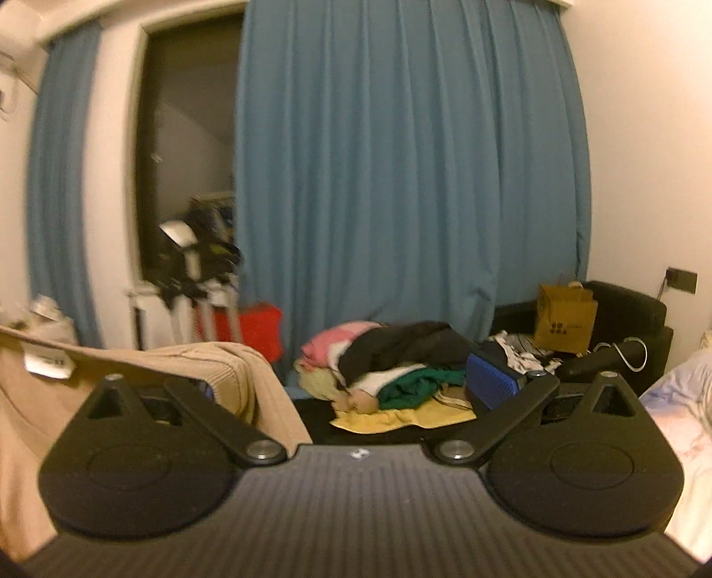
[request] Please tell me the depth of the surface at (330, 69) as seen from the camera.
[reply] 1.220 m.
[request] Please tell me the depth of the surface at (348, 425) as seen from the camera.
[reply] 0.953 m.
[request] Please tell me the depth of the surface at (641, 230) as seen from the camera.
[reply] 1.109 m.
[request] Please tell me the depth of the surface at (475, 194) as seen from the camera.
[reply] 1.384 m.
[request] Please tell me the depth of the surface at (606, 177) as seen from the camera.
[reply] 1.309 m.
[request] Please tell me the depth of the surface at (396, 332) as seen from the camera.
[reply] 1.082 m.
